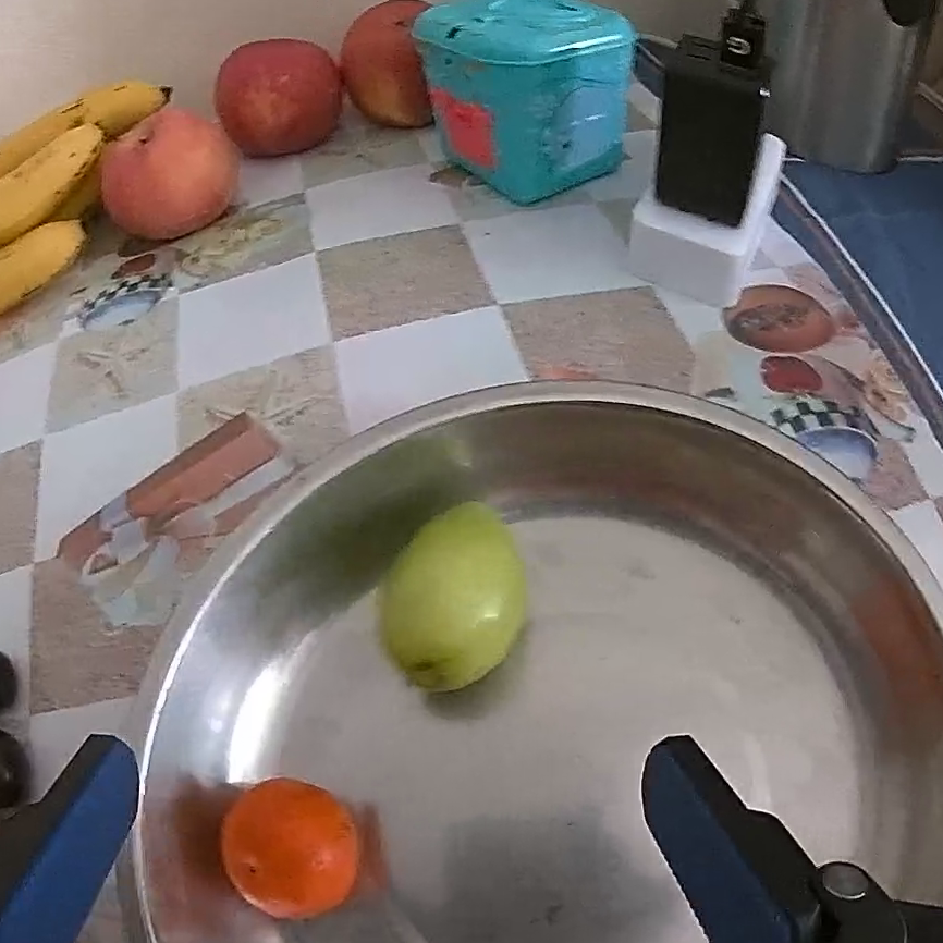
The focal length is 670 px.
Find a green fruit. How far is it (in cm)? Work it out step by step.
Pixel: (452, 603)
Edges: (389, 656), (516, 548)
Apparent size = √((516 - 389)² + (656 - 548)²) = 167 px
Real size ≈ 4.3 cm
Depth = focal length × real size / apparent size = 670 × 4.3 / 167 = 17.3 cm
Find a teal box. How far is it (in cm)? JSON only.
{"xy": [525, 68], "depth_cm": 20.4}
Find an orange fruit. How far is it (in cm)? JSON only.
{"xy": [289, 840], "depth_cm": 14.9}
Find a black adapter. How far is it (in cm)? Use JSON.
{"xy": [712, 78], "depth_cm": 15.7}
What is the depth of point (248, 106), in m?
0.29
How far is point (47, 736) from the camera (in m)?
0.20
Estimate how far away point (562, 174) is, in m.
0.26
